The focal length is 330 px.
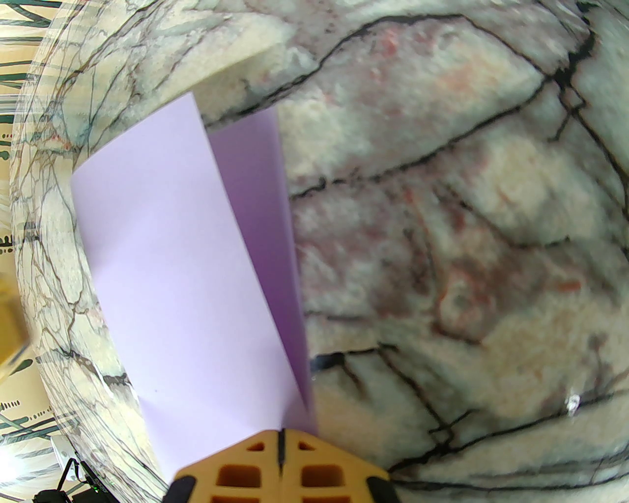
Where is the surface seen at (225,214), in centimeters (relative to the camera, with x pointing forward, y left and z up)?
(9.1, 1.7, 1.1)

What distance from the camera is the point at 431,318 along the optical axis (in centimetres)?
6.4

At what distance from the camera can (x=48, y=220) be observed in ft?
0.758

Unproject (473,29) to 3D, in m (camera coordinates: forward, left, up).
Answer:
(0.047, -0.040, 0.047)

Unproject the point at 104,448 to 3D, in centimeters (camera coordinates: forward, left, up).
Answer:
(25.5, 18.8, -20.1)

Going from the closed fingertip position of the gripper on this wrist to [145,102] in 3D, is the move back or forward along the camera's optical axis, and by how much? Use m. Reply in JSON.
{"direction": "forward", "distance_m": 0.026}

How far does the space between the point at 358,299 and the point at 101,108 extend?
16.2 centimetres

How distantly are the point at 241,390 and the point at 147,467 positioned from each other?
163 mm

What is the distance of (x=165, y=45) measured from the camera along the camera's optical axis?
0.105 m

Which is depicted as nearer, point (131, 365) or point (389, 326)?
point (389, 326)

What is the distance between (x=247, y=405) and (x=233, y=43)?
0.114m

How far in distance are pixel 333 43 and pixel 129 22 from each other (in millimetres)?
130

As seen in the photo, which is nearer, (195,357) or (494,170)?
(494,170)

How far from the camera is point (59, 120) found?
0.650ft

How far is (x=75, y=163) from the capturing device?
172 mm

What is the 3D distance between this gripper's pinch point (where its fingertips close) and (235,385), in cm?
2.2

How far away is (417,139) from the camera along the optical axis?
6.0 cm

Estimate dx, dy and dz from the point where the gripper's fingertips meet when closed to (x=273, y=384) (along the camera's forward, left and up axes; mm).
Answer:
(0, 6, 12)

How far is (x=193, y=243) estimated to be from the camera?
9.8 cm

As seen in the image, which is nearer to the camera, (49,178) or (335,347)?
(335,347)

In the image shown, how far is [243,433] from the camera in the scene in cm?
10.4

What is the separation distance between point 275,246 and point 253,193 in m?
0.015

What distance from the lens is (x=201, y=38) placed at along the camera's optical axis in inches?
3.65

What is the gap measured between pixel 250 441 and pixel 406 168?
7.7 cm

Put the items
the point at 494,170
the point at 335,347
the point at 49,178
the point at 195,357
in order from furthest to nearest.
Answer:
the point at 49,178 > the point at 195,357 > the point at 335,347 > the point at 494,170

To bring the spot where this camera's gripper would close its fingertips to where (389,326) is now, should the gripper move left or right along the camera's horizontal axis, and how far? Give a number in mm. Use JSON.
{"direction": "right", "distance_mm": 21}

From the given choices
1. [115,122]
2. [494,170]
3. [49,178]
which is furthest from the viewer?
[49,178]
